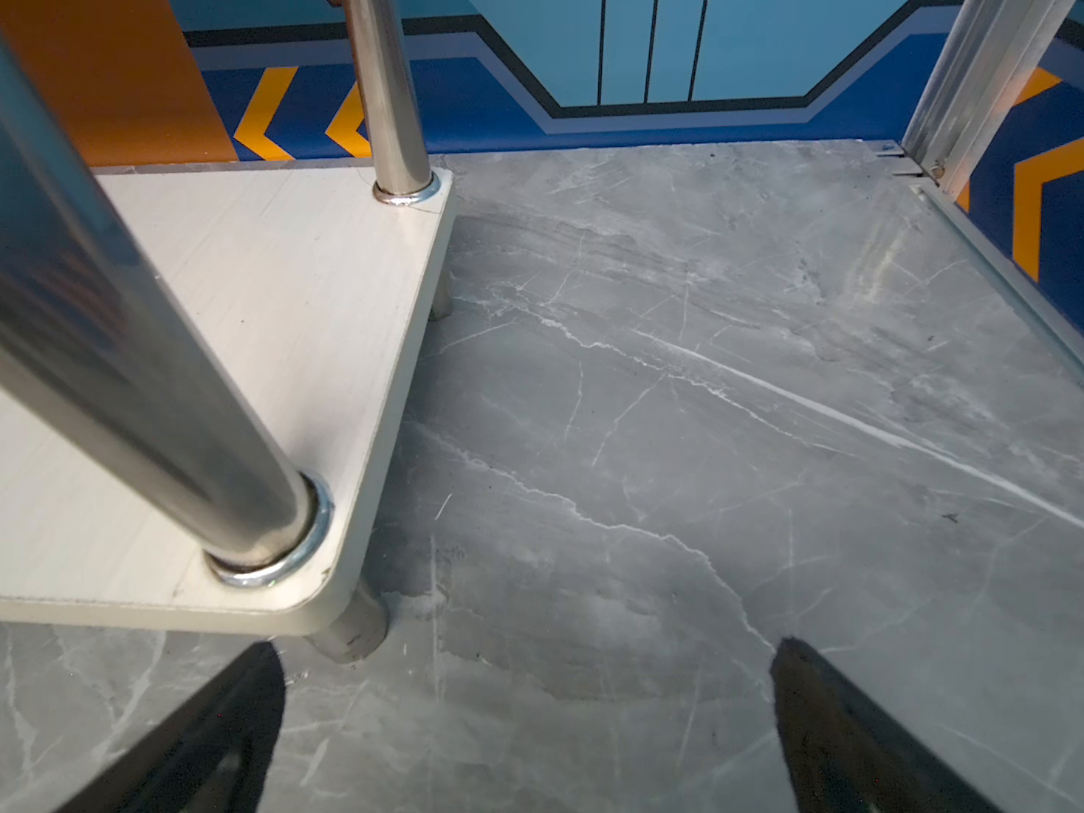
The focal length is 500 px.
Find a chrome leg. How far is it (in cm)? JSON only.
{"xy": [352, 637], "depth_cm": 15.5}
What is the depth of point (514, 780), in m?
0.143
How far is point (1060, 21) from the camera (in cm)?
31.6
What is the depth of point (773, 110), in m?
0.405
